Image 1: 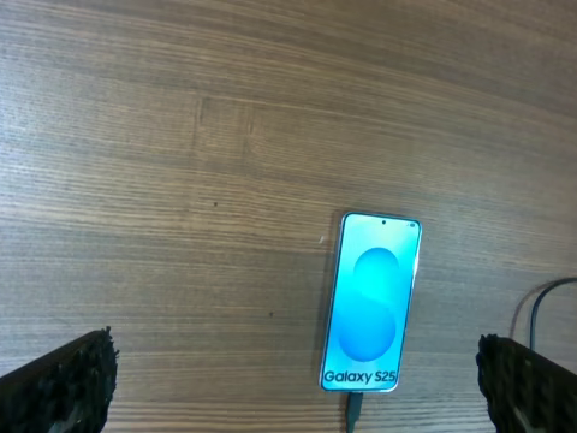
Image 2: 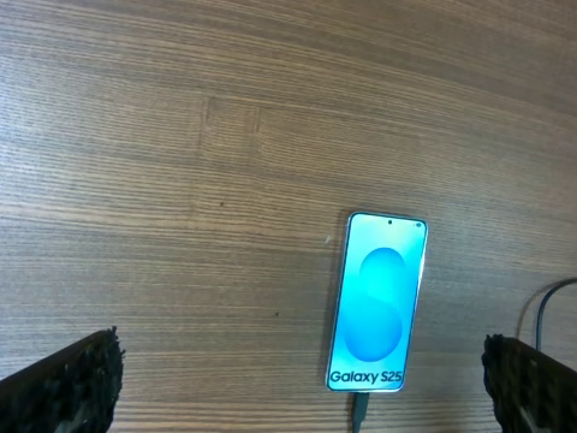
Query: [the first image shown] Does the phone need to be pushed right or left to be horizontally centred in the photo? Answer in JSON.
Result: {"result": "left"}
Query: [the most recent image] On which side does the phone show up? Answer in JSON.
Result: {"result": "right"}
